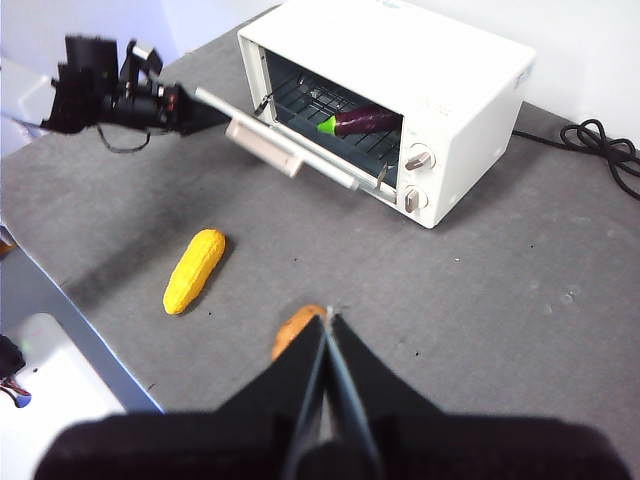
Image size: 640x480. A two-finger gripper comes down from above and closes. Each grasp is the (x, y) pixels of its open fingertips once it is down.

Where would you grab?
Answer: [[168, 273], [222, 284]]

